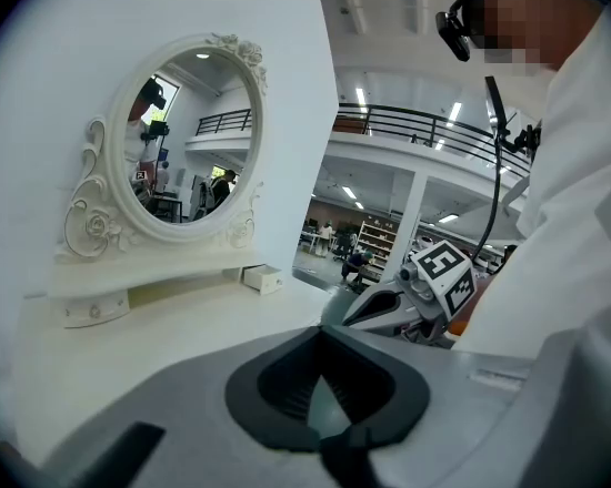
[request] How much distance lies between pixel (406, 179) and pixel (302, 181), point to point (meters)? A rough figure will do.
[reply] Around 3.02 meters.
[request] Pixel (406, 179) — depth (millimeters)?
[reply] I'd say 3052 millimeters.
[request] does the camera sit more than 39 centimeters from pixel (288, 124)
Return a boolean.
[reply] true
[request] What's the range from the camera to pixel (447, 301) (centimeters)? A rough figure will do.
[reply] I'd estimate 16 centimeters.
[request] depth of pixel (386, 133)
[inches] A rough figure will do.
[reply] It's roughly 117 inches from the lens.
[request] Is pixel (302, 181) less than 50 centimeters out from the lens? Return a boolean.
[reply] false
